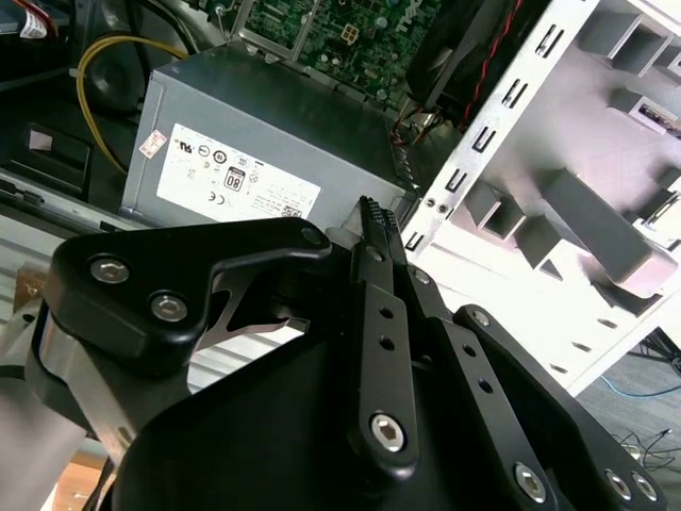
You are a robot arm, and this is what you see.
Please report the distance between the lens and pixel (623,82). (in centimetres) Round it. The depth is 32 cm.
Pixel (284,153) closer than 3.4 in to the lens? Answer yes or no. no
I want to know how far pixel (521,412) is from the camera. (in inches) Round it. Somewhere near 4 in.
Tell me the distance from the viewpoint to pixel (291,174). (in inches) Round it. Pixel (291,174) sits about 8 in away.
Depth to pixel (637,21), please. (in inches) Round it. Roughly 11 in.
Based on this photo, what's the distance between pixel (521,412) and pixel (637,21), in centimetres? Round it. ~30 cm
